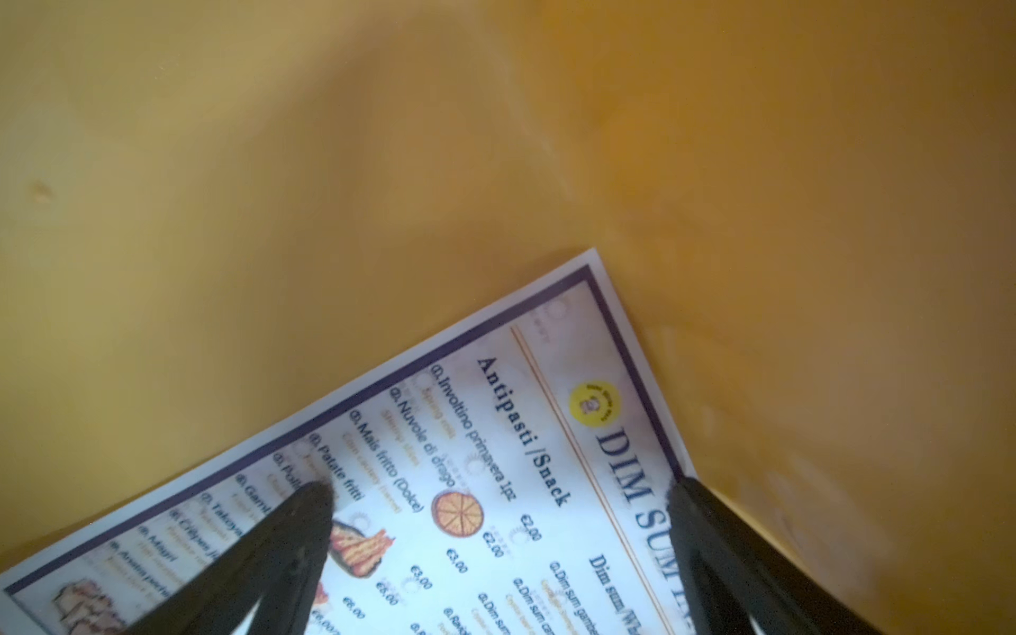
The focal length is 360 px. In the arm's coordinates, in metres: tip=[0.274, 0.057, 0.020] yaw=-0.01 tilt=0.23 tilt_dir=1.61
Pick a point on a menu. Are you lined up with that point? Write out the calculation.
Menu: at (499, 455)
Going straight down, the gripper lands at: (502, 493)
Error right in the picture ≈ -0.001 m
Error up in the picture ≈ 0.012 m
Picture right, in the arm's axes = (cos(yaw), sin(yaw)) = (cos(-0.01), sin(-0.01)) = (1.000, -0.010)
Picture up, in the arm's axes = (-sin(yaw), cos(yaw)) = (0.010, 1.000)
Move = error right × picture right + error up × picture up = -0.001 × (1.000, -0.010) + 0.012 × (0.010, 1.000) = (-0.001, 0.012) m
Target = tip + move = (0.274, 0.057) + (-0.001, 0.012) = (0.273, 0.069) m
Distance to move = √((-0.001)² + 0.012²) = 0.012 m
Lined up (within 0.02 m)? 0.012 < 0.02, so yes
